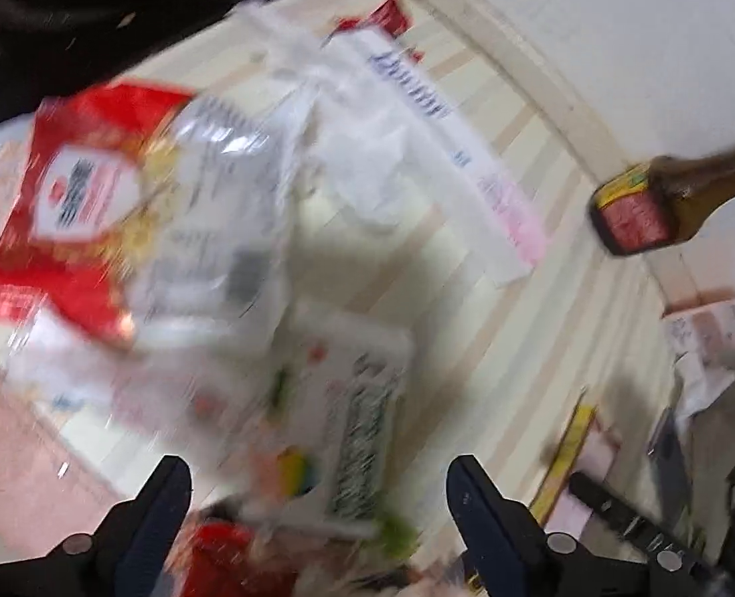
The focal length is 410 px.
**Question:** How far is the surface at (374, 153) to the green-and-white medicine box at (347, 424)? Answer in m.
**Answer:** Around 0.158 meters

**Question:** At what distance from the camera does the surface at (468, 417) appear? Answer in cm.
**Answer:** Around 25.0 centimeters

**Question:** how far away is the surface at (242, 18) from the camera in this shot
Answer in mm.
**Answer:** Around 248 millimeters

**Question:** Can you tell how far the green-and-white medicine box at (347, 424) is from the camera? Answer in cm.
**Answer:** Around 21.3 centimeters

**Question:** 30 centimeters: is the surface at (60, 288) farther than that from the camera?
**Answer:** Nope

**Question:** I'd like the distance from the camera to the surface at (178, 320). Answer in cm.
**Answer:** Around 18.6 centimeters

